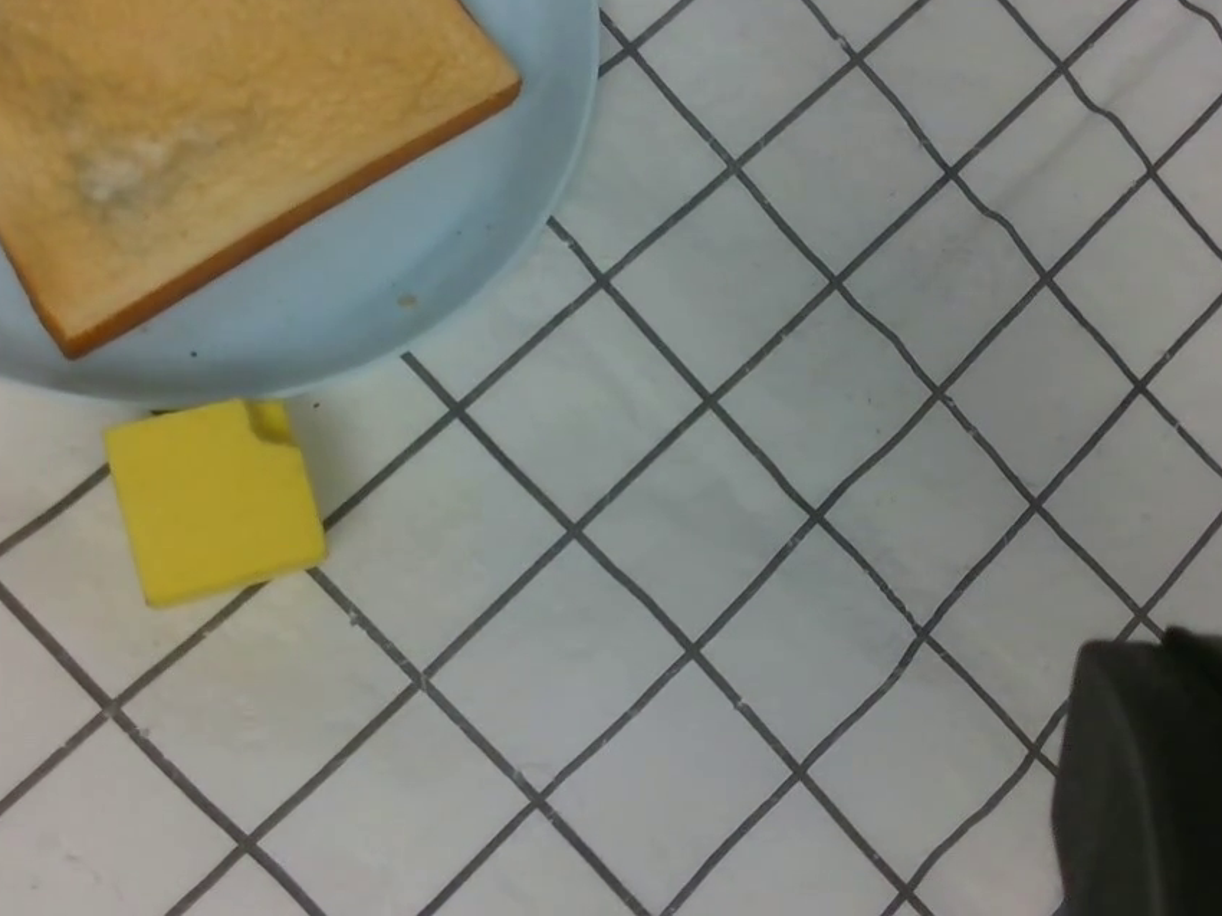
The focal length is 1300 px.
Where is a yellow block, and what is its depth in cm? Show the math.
Position in the image: (207, 468)
Edge pixels: (192, 410), (241, 588)
Apparent size = √((241 − 192)² + (588 − 410)²) = 185 px
Physical size ≈ 3.6 cm
Distance from the camera = focal length × physical size / apparent size = 1300 × 3.6 / 185 = 25.3 cm
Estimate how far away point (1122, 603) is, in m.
0.346
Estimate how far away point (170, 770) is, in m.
0.275
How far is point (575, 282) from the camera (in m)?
0.319
